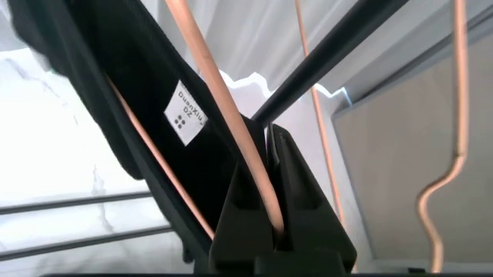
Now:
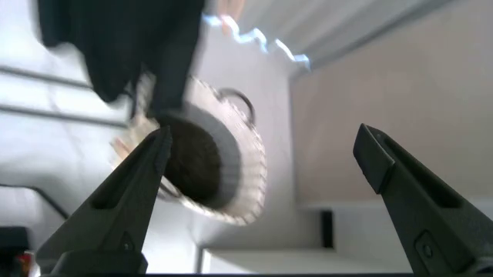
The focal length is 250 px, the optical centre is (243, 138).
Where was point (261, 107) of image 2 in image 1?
[312, 158]
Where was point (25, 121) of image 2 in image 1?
[86, 253]
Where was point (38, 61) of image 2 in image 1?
[89, 186]
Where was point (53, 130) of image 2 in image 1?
[114, 253]
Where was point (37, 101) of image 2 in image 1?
[93, 227]
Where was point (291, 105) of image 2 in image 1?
[342, 145]
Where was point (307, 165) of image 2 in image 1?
[380, 213]
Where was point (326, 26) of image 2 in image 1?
[368, 61]
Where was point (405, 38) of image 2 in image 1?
[473, 55]
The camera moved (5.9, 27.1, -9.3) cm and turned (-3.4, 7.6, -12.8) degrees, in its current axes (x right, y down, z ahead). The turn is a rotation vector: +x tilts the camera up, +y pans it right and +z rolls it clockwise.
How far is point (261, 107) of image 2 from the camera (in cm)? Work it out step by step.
Same point in image 1: (312, 158)
Lens distortion: small
With the camera's turn undone = (312, 158) rotated by (3.4, -7.6, 12.8) degrees = (273, 154)
Disparity in y = 154 - 107 = 47 px
Pixels from centre = 154 - 138 = 16 px
Depth = (focal length * move down - pixels from centre * move ahead) / disparity = (250 * 27.1 - 16 * (-9.3)) / 47 = (6775 - (-148.8)) / 47 = 6923.8 / 47 = 147.3 cm
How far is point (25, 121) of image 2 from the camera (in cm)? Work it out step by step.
Same point in image 1: (86, 253)
Lens distortion: small
With the camera's turn undone = (86, 253) rotated by (3.4, -7.6, 12.8) degrees = (17, 203)
Disparity in y = 203 - 121 = 82 px
Pixels from centre = 203 - 138 = 65 px
Depth = (focal length * move down - pixels from centre * move ahead) / disparity = (250 * 27.1 - 65 * (-9.3)) / 82 = (6775 - (-604.5)) / 82 = 7379.5 / 82 = 90.0 cm
